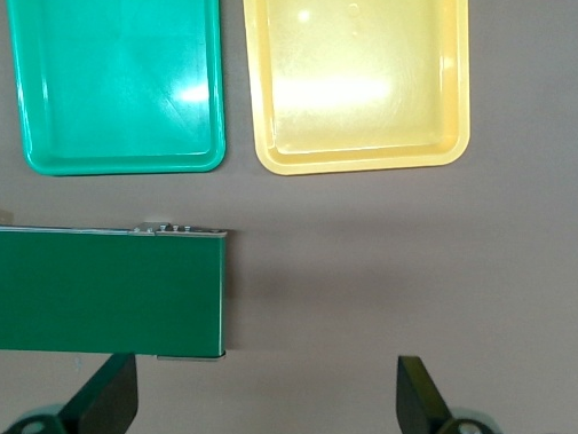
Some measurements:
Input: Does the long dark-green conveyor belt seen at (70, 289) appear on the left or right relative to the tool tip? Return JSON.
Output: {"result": "left"}
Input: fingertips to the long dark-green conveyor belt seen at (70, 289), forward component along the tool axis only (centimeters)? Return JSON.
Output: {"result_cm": 35.7}
